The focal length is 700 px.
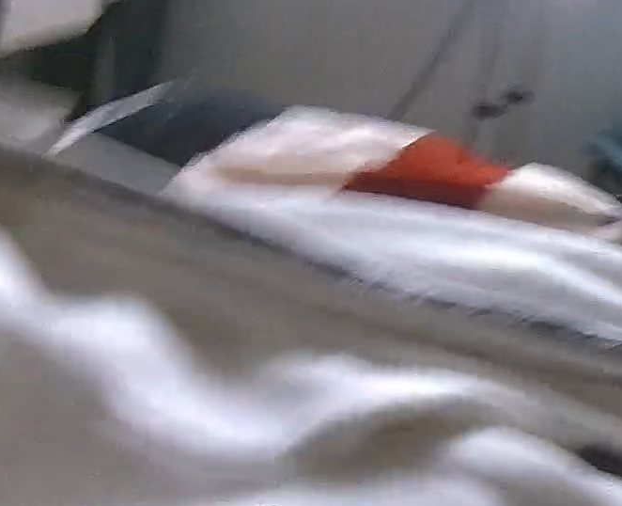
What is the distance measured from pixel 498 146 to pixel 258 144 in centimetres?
116.1

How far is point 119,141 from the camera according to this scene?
1.627 ft

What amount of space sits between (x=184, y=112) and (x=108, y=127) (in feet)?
0.20

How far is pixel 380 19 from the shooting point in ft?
5.33

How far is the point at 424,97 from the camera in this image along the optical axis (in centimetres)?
161.5

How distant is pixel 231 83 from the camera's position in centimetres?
178.5

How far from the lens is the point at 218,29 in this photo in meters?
1.76

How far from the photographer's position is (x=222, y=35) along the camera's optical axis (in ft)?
5.78

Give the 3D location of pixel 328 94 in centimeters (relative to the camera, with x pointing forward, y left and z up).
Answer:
(170.8, -3.2, 39.0)

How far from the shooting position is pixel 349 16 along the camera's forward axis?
64.87 inches

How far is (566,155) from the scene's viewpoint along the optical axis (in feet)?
5.07

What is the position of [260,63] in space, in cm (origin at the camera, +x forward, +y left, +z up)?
(174.8, 14.3, 48.0)
